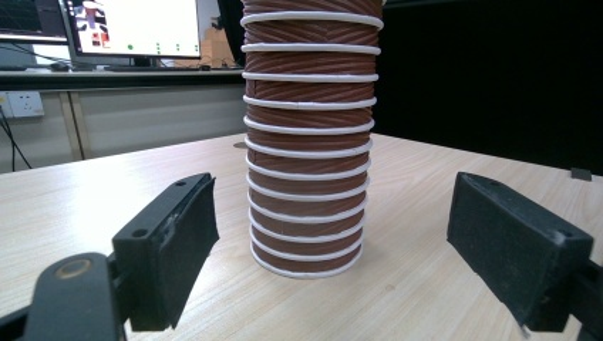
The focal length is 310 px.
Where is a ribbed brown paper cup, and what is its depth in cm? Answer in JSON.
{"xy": [310, 47], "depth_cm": 15.9}
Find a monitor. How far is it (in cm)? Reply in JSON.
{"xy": [141, 30], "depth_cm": 156.7}
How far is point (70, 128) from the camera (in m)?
1.236
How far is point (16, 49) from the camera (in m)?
1.365
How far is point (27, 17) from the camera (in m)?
1.316
